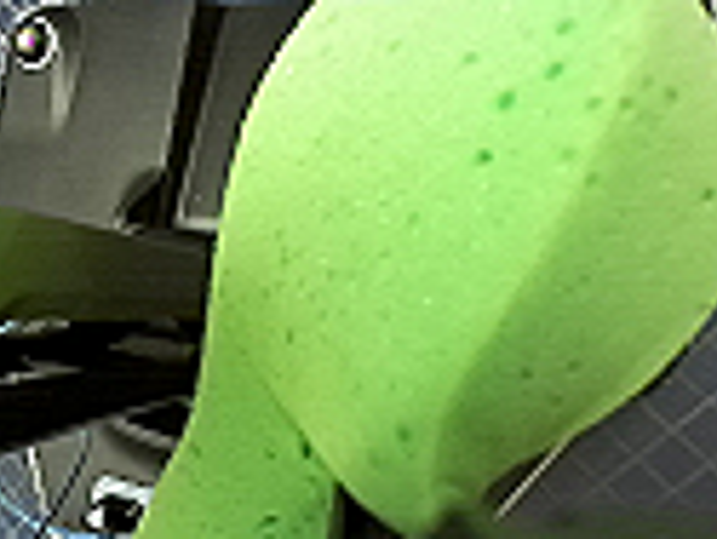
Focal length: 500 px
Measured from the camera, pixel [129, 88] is 46.3cm away.
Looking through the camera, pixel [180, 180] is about 46.1cm away.
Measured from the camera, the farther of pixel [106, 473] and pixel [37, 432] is pixel [106, 473].
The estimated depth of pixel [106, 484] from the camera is 41.2cm.
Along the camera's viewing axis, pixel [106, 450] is 41.1cm out.
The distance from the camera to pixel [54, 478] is 42.2cm.
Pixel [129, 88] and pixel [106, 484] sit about 36.7cm from each other.
